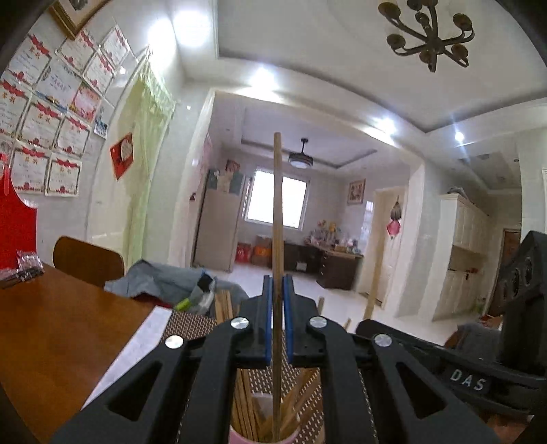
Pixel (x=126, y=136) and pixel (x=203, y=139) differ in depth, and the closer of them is pixel (x=126, y=136).
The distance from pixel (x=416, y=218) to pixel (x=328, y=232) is 2.59 m.
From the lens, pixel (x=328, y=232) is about 5.06 m away.
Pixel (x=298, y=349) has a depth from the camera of 0.07 m.
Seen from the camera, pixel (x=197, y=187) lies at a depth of 2.85 m.
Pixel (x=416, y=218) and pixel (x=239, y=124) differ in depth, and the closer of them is pixel (x=416, y=218).
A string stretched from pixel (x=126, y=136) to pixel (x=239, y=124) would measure 2.27 m.
